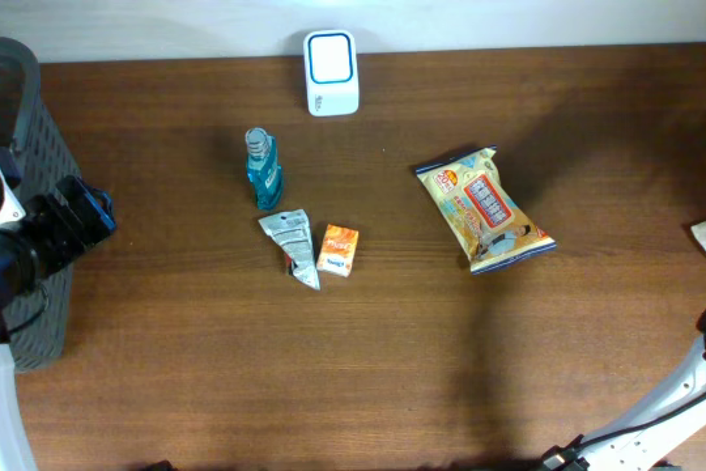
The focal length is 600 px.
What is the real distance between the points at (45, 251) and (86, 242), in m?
0.04
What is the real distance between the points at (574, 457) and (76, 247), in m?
0.59
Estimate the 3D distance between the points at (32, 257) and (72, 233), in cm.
4.5
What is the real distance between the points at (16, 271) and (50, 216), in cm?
7.2
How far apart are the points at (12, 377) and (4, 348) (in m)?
0.02
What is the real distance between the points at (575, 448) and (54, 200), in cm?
63.3
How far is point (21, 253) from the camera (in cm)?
50.2
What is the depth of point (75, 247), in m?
0.55
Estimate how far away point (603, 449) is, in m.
0.66
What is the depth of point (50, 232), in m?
0.55
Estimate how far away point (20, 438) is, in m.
0.41
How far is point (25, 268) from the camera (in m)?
0.50
